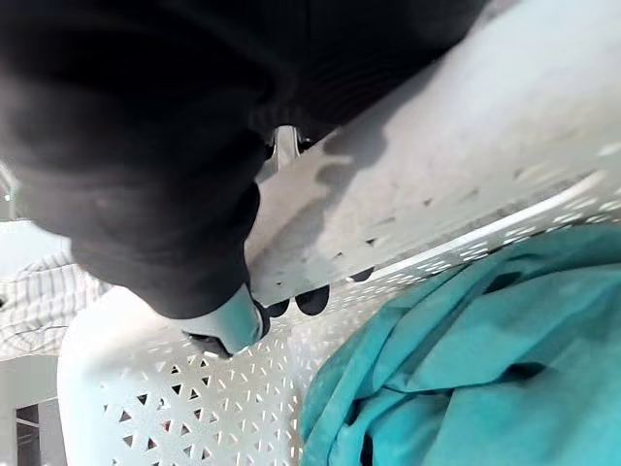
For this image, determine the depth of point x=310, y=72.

0.051m

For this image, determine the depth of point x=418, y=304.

0.177m

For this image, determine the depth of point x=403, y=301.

0.190m

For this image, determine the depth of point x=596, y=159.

0.075m

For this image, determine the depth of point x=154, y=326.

0.117m

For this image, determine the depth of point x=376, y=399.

0.171m

